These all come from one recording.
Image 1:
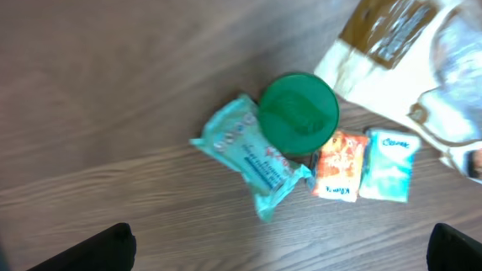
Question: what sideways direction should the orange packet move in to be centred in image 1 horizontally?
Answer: left

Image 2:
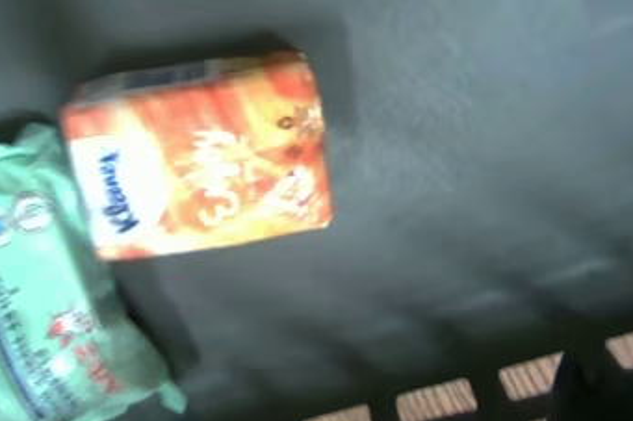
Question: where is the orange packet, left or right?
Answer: left

